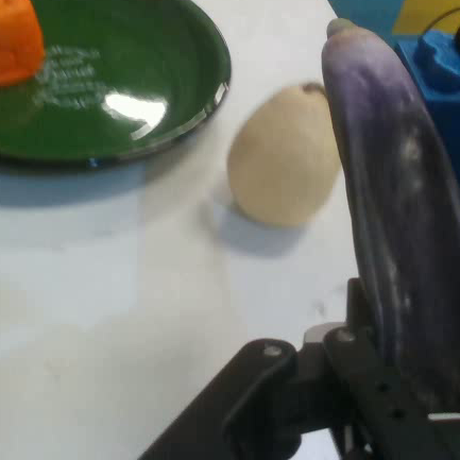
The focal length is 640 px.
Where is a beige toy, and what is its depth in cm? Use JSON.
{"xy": [283, 162], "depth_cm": 35.3}
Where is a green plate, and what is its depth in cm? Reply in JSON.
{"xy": [119, 68], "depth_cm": 46.0}
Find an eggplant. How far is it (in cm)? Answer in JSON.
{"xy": [411, 226], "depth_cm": 16.0}
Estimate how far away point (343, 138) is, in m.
0.171
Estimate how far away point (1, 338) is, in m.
0.311
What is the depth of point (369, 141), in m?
0.166
